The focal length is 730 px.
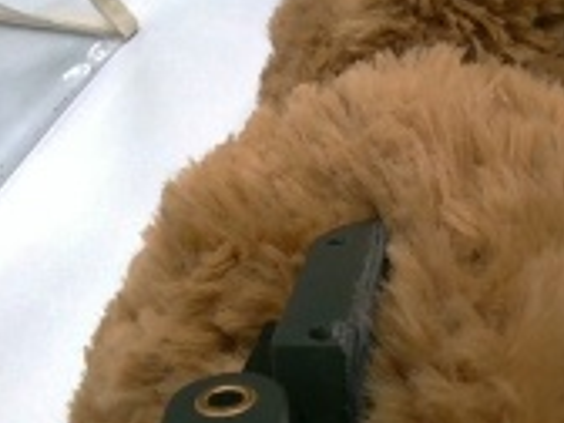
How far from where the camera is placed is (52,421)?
22.8 cm

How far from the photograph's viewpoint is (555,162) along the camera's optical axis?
10.7 cm

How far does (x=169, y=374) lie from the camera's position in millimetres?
105

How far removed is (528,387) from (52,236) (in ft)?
0.733

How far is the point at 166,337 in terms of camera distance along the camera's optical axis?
0.109m

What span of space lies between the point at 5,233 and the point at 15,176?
1.11 inches

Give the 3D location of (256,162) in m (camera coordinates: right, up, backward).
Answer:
(-0.003, 0.008, -0.121)

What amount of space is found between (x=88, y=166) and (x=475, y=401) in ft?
0.783

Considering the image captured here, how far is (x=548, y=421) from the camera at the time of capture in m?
0.077

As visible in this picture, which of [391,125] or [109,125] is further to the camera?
[109,125]

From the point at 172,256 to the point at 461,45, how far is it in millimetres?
85

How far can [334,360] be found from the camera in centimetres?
7.3

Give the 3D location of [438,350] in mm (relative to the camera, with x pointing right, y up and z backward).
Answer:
(18, -16, -84)

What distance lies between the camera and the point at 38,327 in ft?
0.824

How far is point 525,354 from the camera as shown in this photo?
0.082 m

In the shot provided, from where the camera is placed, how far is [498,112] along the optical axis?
4.73 inches

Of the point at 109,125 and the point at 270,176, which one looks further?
the point at 109,125

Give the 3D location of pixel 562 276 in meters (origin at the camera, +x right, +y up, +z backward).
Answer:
(0.036, -0.008, -0.088)

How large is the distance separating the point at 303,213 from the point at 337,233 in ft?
0.037
